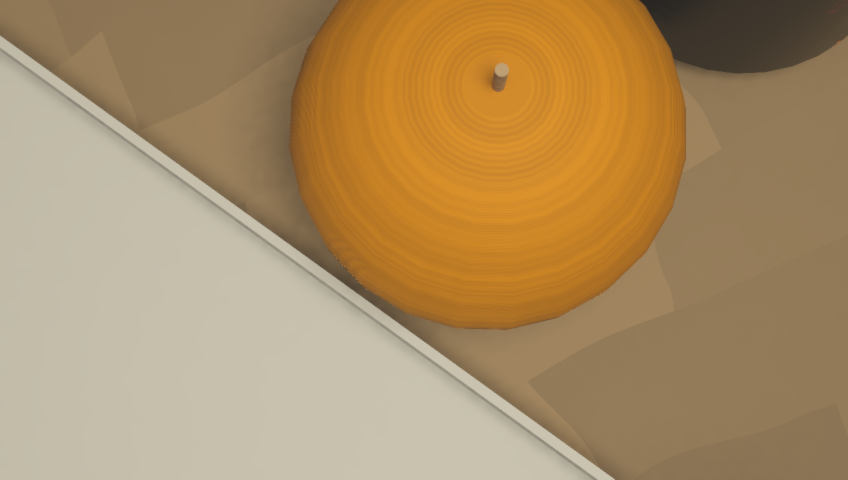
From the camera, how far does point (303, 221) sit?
12.06 inches

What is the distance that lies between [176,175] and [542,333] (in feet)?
0.310

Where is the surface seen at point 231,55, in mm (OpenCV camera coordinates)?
(-48, -46, 312)

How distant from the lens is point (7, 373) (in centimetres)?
29.8

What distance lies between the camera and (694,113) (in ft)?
1.019

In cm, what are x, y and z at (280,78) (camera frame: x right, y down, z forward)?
(-3.6, -4.0, 31.1)

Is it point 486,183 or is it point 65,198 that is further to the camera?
point 65,198

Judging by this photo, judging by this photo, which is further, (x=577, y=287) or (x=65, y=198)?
(x=65, y=198)

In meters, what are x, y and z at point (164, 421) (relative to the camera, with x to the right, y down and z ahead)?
(-0.061, 0.043, 0.296)

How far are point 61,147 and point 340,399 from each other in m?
0.091

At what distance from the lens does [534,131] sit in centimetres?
23.1

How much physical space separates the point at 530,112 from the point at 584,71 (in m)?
0.013

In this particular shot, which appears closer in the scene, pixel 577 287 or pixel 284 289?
pixel 577 287

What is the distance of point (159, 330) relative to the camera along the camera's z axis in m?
0.299

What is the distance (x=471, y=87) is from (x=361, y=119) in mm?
22

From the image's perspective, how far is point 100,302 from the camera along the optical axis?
300 mm

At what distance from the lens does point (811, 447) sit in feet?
0.981

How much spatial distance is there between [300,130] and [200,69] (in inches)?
2.74

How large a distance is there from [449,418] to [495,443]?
12 millimetres

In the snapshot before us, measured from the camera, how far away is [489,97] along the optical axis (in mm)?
231

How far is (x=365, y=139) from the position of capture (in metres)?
0.237
